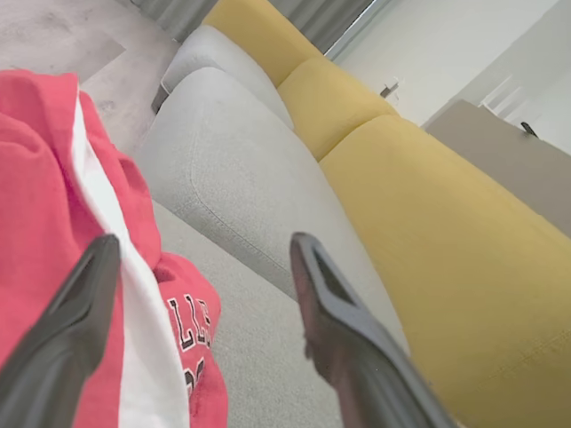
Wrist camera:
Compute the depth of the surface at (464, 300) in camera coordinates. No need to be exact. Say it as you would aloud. ninety-one centimetres
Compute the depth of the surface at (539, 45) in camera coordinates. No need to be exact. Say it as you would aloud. one hundred eighty-eight centimetres
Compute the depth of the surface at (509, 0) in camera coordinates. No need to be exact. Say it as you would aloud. two hundred eight centimetres
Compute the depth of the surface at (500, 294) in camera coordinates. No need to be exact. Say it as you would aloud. eighty-seven centimetres
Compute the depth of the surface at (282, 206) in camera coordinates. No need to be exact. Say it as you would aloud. seventy-seven centimetres
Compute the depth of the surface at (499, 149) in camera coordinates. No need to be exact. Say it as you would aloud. one hundred sixty centimetres
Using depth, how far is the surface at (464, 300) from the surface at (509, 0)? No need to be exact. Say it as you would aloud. one hundred seventy-three centimetres
